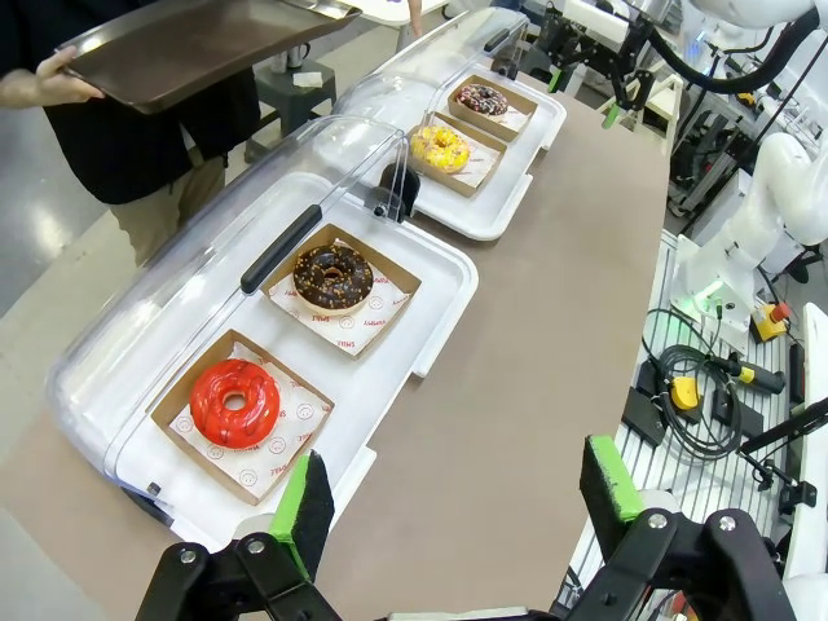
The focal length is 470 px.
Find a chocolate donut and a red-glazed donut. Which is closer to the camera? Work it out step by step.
Chocolate donut: pixel (331, 274), depth ≈ 52.9 cm
Red-glazed donut: pixel (228, 427), depth ≈ 41.8 cm
Compare the depths: 41.8 < 52.9
Closer to the camera: red-glazed donut
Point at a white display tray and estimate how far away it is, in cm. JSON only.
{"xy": [364, 387], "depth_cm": 50.1}
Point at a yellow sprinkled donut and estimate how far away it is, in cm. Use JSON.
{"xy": [435, 145], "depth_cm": 68.6}
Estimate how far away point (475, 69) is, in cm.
85.3
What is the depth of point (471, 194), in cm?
66.5
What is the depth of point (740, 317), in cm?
84.0
